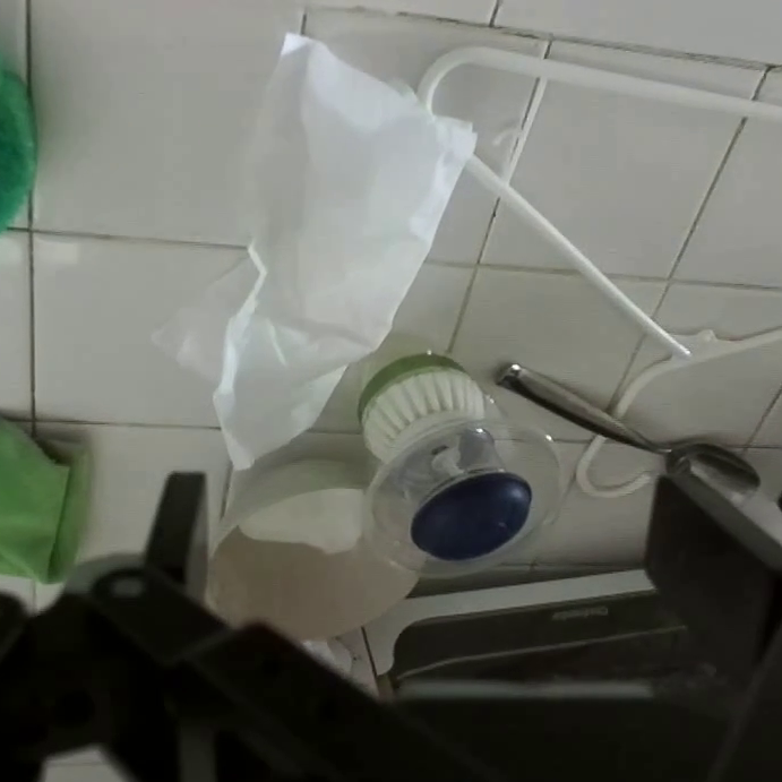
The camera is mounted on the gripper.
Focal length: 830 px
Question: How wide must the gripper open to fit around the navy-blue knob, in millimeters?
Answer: Around 57 mm across.

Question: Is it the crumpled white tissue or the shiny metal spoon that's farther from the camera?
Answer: That would be the shiny metal spoon.

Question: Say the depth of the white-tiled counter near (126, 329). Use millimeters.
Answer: Looks like 425 mm.

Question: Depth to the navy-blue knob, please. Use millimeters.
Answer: Around 373 mm.

